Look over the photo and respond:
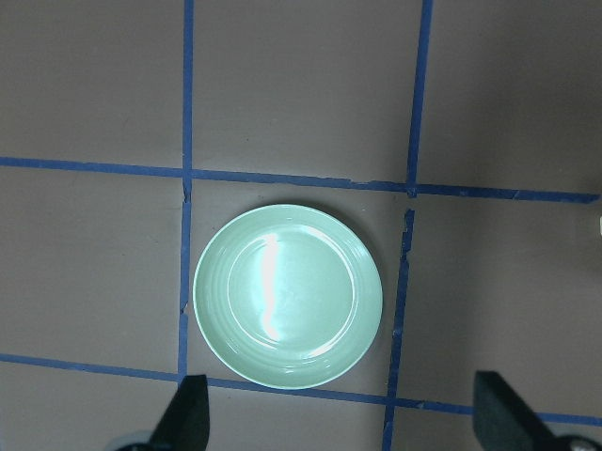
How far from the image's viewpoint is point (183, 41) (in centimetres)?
45.8

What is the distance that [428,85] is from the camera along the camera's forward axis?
1.444 feet

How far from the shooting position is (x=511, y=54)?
42.8 centimetres

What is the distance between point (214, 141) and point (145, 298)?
200mm

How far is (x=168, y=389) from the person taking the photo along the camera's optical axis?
1.706 feet

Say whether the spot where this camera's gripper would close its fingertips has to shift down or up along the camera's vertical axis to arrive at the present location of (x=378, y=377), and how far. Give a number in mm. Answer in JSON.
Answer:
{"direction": "down", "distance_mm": 114}

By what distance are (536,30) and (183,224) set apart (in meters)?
0.413

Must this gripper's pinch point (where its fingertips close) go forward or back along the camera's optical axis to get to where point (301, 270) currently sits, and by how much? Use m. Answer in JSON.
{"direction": "forward", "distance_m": 0.317}

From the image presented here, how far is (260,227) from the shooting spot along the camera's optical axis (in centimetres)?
47.2

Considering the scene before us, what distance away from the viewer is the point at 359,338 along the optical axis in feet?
1.562

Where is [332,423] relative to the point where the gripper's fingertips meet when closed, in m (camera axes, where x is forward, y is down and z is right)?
(0.345, 0.173, 0.020)

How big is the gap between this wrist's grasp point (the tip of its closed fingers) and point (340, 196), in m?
0.319

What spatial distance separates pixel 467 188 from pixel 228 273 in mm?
272

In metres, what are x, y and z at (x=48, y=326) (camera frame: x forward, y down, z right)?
(0.523, 0.123, -0.309)

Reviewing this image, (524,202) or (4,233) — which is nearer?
(524,202)

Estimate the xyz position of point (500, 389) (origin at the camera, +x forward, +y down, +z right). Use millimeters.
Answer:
(133, 50, 60)

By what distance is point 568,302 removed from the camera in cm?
45.9

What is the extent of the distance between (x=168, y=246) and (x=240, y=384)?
0.182 meters

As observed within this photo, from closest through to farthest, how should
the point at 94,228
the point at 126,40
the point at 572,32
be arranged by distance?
the point at 572,32 < the point at 126,40 < the point at 94,228

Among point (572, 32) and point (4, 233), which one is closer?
point (572, 32)

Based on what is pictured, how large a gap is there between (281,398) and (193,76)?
375mm

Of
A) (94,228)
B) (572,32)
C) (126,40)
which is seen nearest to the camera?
(572,32)

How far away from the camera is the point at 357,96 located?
17.67 inches

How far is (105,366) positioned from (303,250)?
0.283 metres

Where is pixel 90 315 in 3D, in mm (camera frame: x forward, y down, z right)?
(515, 108, -254)

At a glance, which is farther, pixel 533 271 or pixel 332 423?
pixel 332 423

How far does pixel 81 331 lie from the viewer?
52.0 centimetres
